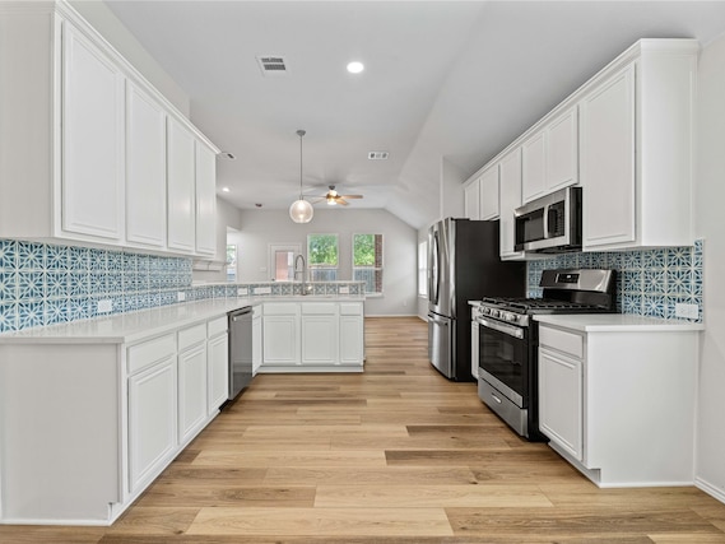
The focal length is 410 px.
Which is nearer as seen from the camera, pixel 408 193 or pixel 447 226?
pixel 447 226

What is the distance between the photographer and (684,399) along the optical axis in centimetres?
227

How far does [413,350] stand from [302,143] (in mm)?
3373

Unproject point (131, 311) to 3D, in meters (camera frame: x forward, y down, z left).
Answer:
(2.93, 0.29, 1.70)

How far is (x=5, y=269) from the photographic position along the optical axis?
185cm

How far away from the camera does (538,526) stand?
6.25 feet

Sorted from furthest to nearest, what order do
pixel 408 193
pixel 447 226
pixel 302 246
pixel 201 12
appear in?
1. pixel 302 246
2. pixel 408 193
3. pixel 447 226
4. pixel 201 12

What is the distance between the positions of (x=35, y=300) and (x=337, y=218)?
878 centimetres

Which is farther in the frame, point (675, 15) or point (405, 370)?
point (405, 370)

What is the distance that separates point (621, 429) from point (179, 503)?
2356 millimetres

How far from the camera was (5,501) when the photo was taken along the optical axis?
1.81m

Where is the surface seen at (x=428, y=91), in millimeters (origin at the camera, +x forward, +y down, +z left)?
(3891, -1715, -622)

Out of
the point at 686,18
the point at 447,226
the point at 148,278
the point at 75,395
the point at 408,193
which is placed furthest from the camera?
the point at 408,193

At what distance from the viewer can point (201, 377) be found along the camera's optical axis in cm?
283

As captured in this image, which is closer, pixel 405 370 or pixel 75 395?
pixel 75 395

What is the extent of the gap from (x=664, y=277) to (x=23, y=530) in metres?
3.58

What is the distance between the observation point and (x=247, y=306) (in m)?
3.91

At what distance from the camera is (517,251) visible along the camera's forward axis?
12.1ft

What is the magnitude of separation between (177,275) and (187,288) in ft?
0.81

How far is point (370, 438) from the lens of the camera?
9.38 feet

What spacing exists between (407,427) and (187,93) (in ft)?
11.8

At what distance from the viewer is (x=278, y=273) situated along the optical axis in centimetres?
1067

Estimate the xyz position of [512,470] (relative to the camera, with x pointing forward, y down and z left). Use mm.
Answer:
(2426, 1164, -877)
